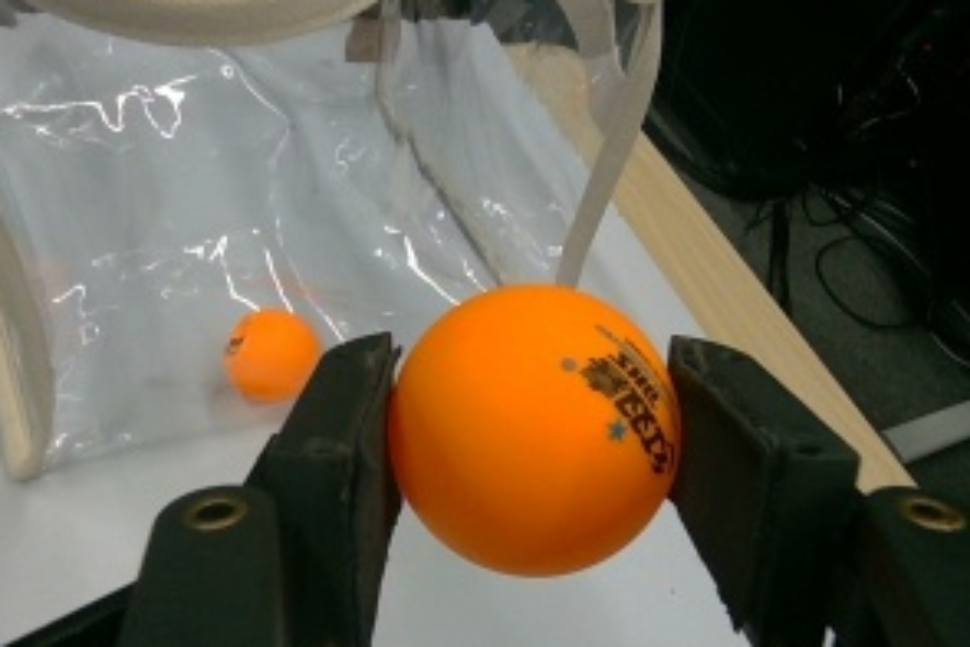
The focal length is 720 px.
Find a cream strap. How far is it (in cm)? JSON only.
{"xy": [169, 14], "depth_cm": 12.5}
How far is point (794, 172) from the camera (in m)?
1.607
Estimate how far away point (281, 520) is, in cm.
7.4
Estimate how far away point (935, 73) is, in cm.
161.2
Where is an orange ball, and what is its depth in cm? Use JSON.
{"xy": [534, 425], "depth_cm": 8.4}
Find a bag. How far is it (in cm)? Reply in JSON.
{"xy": [320, 146], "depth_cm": 40.9}
